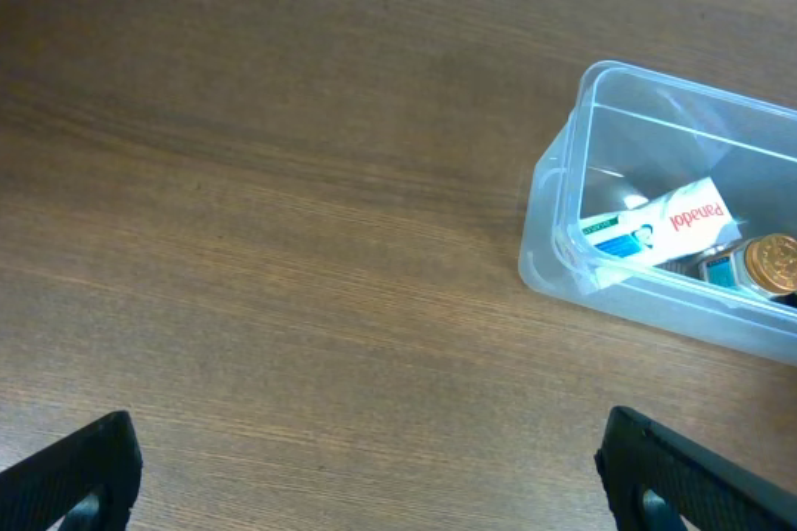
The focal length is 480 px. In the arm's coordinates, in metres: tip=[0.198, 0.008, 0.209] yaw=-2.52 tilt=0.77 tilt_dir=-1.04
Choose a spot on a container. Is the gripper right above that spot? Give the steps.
Container: pixel (660, 132)
Going straight down, the gripper lands at: (339, 422)
Error right in the picture ~ 0.208 m
Error up in the picture ~ 0.189 m
Picture right, in the arm's axes = (cos(yaw), sin(yaw)) = (cos(-2.52), sin(-2.52)) = (-0.813, -0.582)
Picture up, in the arm's axes = (-sin(yaw), cos(yaw)) = (0.582, -0.813)
Move = error right * picture right + error up * picture up = 0.208 * (-0.813, -0.582) + 0.189 * (0.582, -0.813) = (-0.059, -0.275) m
Goal = tip + move = (0.198, 0.008) + (-0.059, -0.275) = (0.139, -0.267) m
Length of the move = sqrt((-0.059)**2 + (-0.275)**2) = 0.281 m
Lined up (within 0.02 m)? 0.281 >= 0.02, so no
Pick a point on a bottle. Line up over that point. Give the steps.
Bottle: pixel (762, 266)
Going straight down, the gripper lands at: (339, 422)
Error right in the picture ~ 0.271 m
Error up in the picture ~ 0.100 m
Picture right, in the arm's axes = (cos(yaw), sin(yaw)) = (cos(-2.52), sin(-2.52)) = (-0.813, -0.582)
Picture up, in the arm's axes = (-sin(yaw), cos(yaw)) = (0.582, -0.813)
Move = error right * picture right + error up * picture up = 0.271 * (-0.813, -0.582) + 0.100 * (0.582, -0.813) = (-0.162, -0.239) m
Goal = tip + move = (0.198, 0.008) + (-0.162, -0.239) = (0.036, -0.231) m
Length of the move = sqrt((-0.162)**2 + (-0.239)**2) = 0.289 m
Lined up before moving (within 0.02 m)? 0.289 >= 0.02, so no
